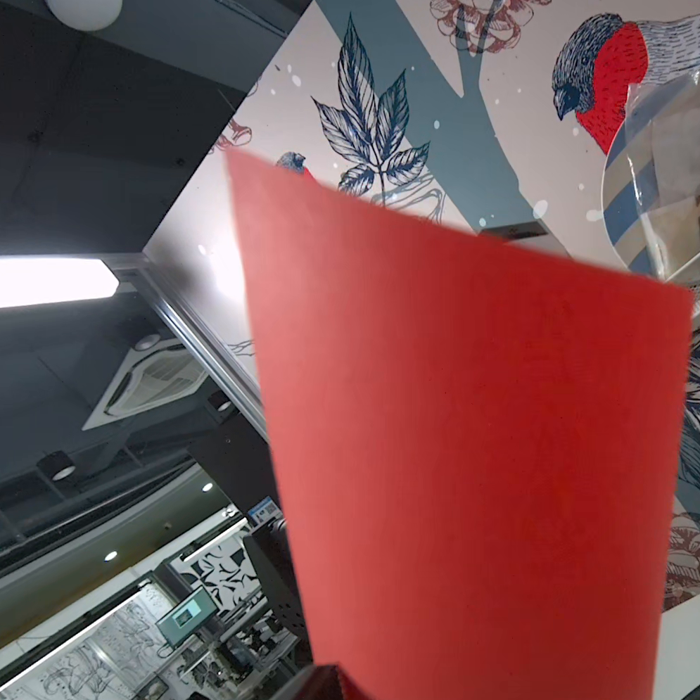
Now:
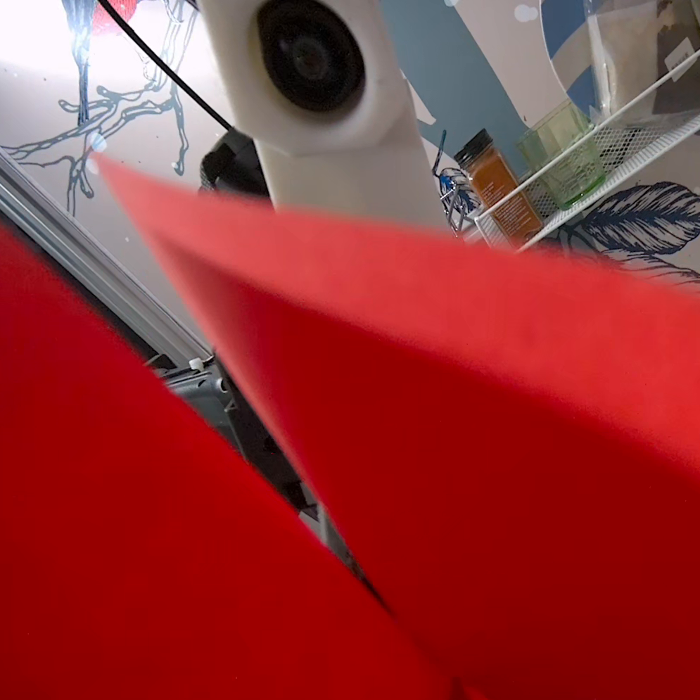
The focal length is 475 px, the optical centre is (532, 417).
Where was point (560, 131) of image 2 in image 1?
hidden
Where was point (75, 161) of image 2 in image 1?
hidden
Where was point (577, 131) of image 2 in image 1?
hidden
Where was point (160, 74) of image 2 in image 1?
hidden
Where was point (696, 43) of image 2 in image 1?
out of view
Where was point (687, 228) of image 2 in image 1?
out of view
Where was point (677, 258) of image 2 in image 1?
out of view
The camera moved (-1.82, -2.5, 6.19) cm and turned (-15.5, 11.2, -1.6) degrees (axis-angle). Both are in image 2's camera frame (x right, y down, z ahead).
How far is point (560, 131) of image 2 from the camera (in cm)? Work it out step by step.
Same point in image 1: hidden, so can't triangulate
Depth by eye ≈ 45.6 cm
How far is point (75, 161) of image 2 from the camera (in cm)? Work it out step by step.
Same point in image 1: hidden, so can't triangulate
Depth by eye ≈ 58.5 cm
